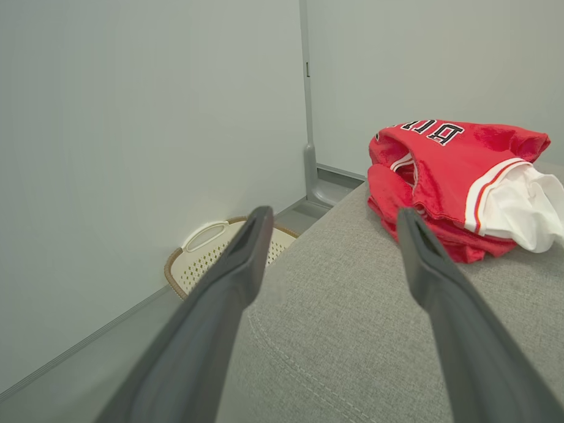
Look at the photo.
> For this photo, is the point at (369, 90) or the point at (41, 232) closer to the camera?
The point at (41, 232).
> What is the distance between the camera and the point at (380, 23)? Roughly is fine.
750mm.
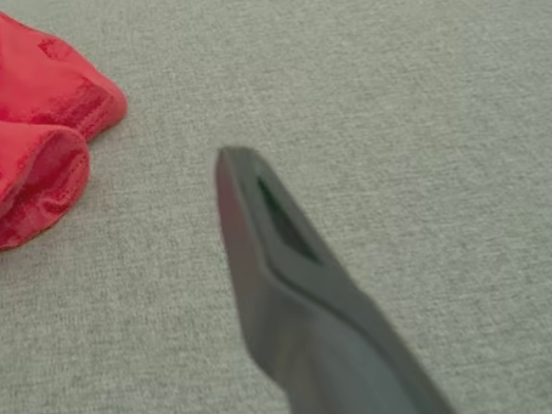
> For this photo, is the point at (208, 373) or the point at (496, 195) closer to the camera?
The point at (208, 373).
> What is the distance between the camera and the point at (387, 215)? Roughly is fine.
252mm.
